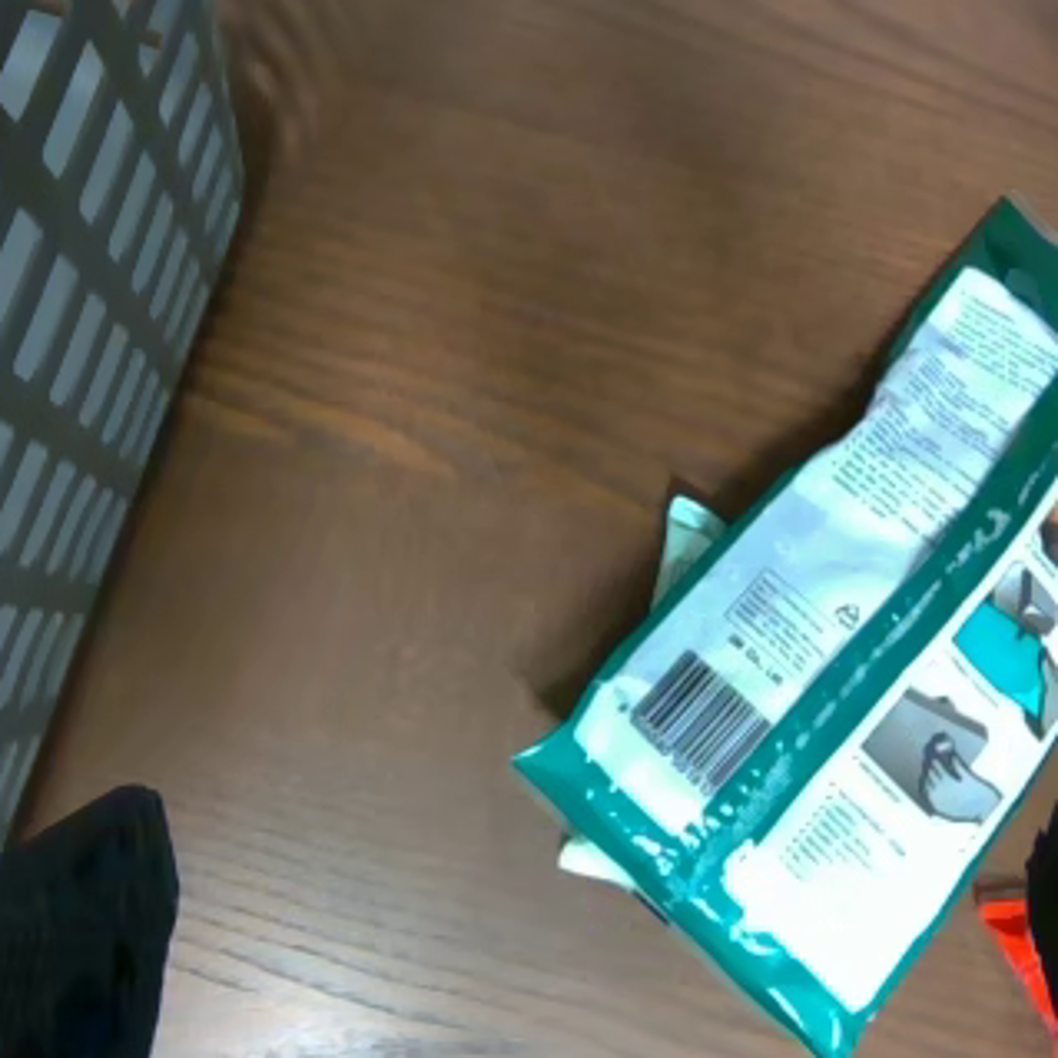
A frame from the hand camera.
Question: If this photo were printed mirror-reversed across a two-page spread, which page would the barcode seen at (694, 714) be on, right or left? Answer in JSON.
Answer: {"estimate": "left"}

Question: Suppose the arm on whichever side of the frame is closer handles the barcode. Is that the left-side arm? Answer in JSON.
Answer: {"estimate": "no"}

